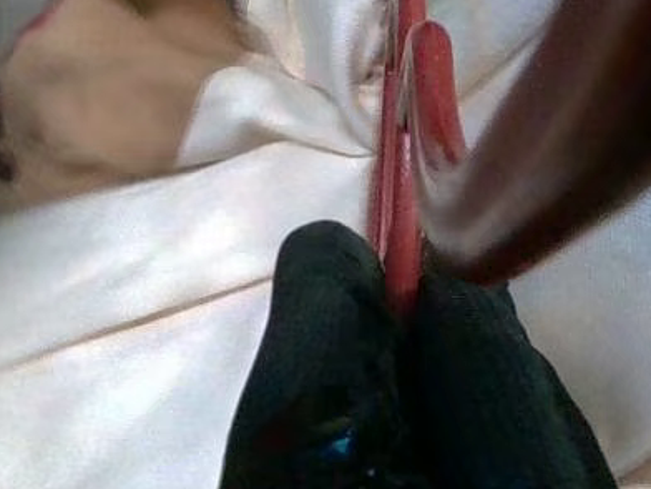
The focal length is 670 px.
Distance of pixel (573, 75) from the lens in inches?

2 inches

what's the real distance pixel (63, 255) to pixel (560, 225)
(Unit: inches)

7 inches

I want to know how far pixel (27, 456) is from the camera. (Unit: inches)

7 inches

What is the distance between the camera and pixel (63, 255) in inches?

8 inches

Roughly how far is pixel (425, 285) from pixel (27, 456) in the actual scene in inches?

6 inches

